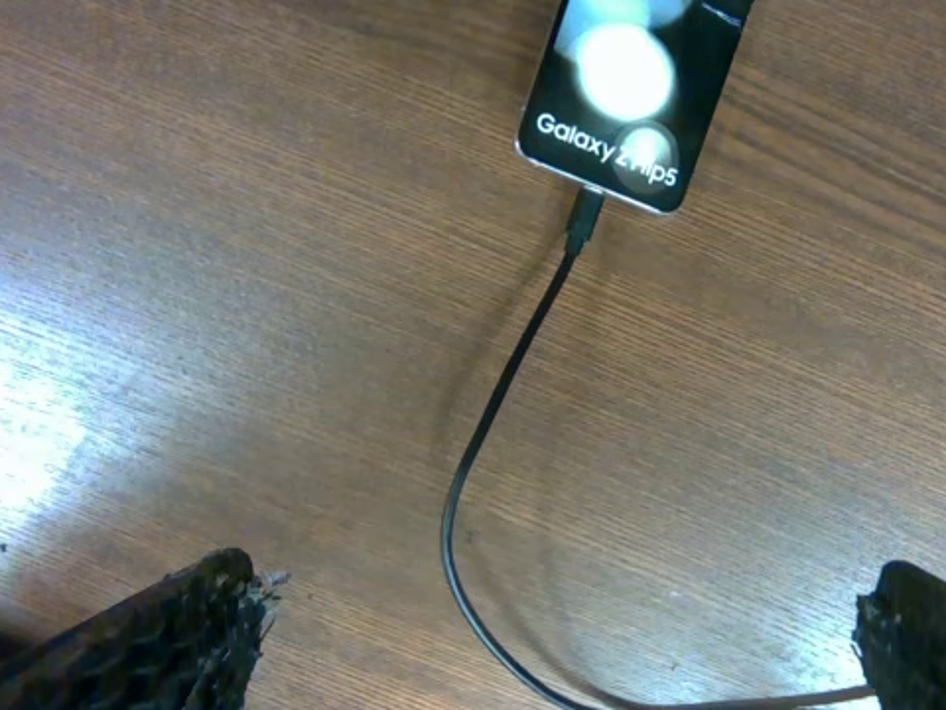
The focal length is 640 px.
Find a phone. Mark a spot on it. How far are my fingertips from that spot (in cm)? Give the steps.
Where the fingertips would meet: at (568, 588), depth ≈ 9.5 cm
Phone: at (639, 52), depth ≈ 25.2 cm
Ahead = object depth - fingertip depth = 25.2 - 9.5 = 15.7 cm
Right of the fingertips ≈ 2.8 cm
Down from the fingertips ≈ -15.4 cm
Straight-line distance = √(ahead² + right² + down²) = √(15.7² + 2.8² + (-15.4)²) = 22.2 cm
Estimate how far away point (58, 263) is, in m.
0.274
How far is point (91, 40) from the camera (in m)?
0.267
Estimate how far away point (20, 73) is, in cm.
26.9
